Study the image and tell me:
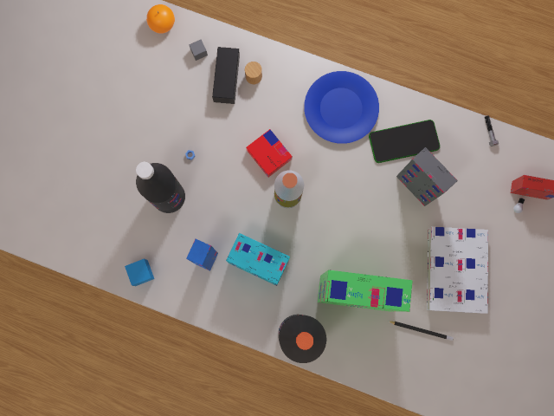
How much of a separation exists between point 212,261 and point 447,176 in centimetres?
52.4

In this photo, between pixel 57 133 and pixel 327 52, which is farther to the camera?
pixel 327 52

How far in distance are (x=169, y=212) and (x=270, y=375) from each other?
0.889 m

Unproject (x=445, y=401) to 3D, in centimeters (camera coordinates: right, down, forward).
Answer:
(36.2, 41.6, 148.4)

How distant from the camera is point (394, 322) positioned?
150.0cm

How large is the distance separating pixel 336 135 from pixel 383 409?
1051mm

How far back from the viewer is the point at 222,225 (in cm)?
153.6

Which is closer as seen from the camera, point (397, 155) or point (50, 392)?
point (397, 155)

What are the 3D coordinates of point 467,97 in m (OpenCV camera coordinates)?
(0.647, -0.376, 2.352)

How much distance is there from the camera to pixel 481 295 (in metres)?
1.489

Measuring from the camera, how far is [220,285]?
1516mm

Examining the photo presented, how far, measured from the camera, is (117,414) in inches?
86.18

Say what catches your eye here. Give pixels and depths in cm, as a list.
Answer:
- box [202,255]: 134.3 cm
- cube [139,272]: 147.4 cm
- plate [341,107]: 157.4 cm
- bottle [288,189]: 139.2 cm

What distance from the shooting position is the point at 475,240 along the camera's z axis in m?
1.507

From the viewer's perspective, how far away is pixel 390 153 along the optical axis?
155.5 cm

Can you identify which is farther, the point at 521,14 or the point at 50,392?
the point at 521,14

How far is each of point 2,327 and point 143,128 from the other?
105.9 centimetres

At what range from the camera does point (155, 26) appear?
1.555 metres
